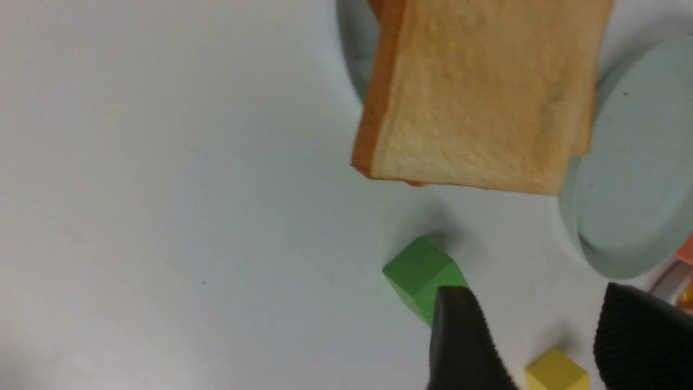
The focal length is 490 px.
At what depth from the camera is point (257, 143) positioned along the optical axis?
9.57 inches

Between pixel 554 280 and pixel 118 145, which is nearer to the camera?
pixel 118 145

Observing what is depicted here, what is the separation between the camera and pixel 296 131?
0.251m

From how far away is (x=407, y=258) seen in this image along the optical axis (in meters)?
0.304

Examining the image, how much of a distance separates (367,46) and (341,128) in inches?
1.74

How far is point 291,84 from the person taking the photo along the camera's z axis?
0.243 metres

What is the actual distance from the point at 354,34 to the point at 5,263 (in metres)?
0.189

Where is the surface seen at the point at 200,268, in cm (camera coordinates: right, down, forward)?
(-7.5, 3.4, 24.7)

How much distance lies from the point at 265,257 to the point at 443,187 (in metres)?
0.121

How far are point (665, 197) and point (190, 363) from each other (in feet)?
1.330

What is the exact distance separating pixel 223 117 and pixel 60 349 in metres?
0.131

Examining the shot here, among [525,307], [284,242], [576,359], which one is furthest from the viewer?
[576,359]

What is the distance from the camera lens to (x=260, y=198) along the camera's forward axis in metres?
0.252

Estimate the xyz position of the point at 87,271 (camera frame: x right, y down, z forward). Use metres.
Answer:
(-0.118, 0.032, 0.222)

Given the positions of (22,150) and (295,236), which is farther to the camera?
(295,236)

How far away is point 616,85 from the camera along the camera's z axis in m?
0.340

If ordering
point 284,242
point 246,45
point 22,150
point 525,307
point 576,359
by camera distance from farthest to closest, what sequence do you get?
1. point 576,359
2. point 525,307
3. point 284,242
4. point 246,45
5. point 22,150

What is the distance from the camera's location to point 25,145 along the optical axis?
19.7cm

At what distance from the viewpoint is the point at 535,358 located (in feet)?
1.361

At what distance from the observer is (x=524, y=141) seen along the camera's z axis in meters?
0.252

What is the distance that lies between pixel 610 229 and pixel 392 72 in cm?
29.7

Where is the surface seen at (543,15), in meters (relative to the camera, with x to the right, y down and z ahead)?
(0.095, -0.091, 0.242)

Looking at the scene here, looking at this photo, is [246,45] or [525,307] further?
[525,307]
